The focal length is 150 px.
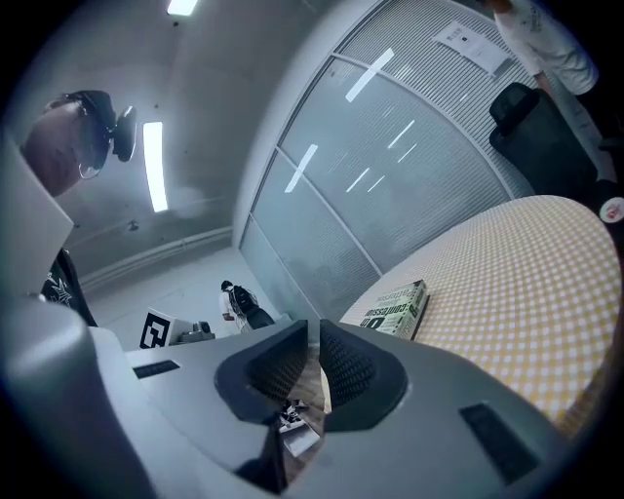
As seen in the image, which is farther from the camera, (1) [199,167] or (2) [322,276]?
(1) [199,167]

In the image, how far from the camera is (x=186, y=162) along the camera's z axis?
1663 mm

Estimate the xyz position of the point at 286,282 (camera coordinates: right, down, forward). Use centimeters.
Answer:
(-40.2, 47.7, 210.9)

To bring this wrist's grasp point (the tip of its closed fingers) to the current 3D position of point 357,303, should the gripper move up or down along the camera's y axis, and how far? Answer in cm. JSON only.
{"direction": "down", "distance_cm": 25.4}

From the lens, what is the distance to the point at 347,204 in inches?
46.05

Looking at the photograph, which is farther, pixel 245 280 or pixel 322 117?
pixel 245 280

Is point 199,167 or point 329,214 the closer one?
point 329,214

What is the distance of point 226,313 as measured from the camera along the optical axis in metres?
1.780

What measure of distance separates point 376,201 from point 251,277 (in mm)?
2614

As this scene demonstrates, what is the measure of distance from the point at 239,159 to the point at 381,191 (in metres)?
2.084

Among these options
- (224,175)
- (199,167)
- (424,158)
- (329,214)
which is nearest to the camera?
(424,158)

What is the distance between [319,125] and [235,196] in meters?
1.824

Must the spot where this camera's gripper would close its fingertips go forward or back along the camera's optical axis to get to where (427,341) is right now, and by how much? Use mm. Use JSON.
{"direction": "forward", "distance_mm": 136}

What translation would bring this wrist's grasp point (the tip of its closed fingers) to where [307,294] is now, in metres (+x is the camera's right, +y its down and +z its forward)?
(-0.072, 0.542, 1.782)

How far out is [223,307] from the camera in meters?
1.766

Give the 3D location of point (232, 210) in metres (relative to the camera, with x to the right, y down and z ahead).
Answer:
(-1.479, -0.724, 2.447)

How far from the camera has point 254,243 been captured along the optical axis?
7.670ft

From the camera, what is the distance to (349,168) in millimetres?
1054

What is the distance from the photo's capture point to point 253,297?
6.341 feet

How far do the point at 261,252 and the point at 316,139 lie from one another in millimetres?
1771

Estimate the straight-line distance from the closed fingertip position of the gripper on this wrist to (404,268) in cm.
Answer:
82.9

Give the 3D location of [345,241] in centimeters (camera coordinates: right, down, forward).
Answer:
(28.5, -7.5, 129.3)

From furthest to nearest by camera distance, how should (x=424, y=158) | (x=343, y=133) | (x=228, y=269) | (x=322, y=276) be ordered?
1. (x=228, y=269)
2. (x=322, y=276)
3. (x=343, y=133)
4. (x=424, y=158)

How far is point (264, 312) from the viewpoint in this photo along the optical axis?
73.16 inches

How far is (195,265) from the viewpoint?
7.848 ft

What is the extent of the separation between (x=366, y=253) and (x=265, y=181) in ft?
4.781

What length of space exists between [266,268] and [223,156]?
2054 millimetres
